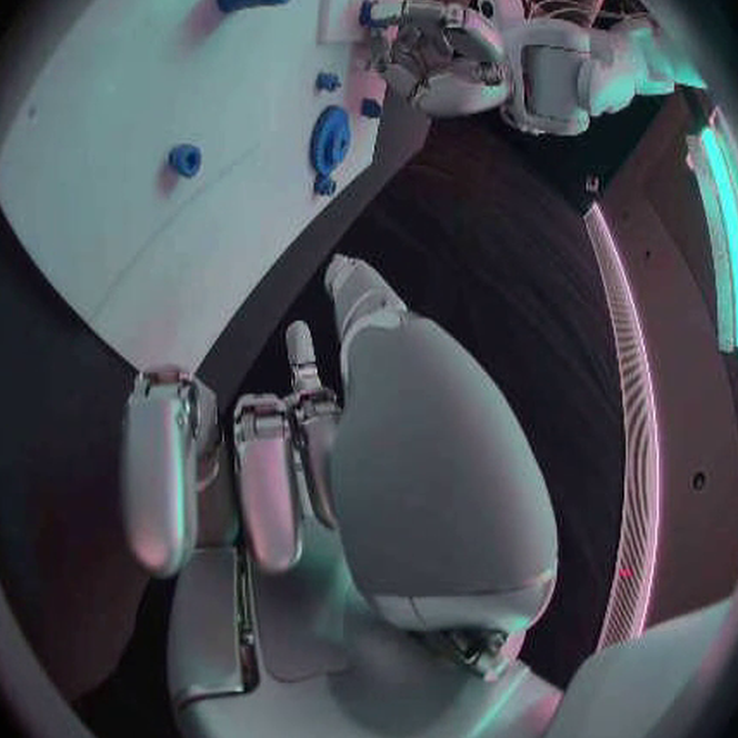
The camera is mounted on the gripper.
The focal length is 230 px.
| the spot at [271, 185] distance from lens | 6.8 in |
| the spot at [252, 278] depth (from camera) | 8.6 in |
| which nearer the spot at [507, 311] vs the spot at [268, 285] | the spot at [268, 285] |
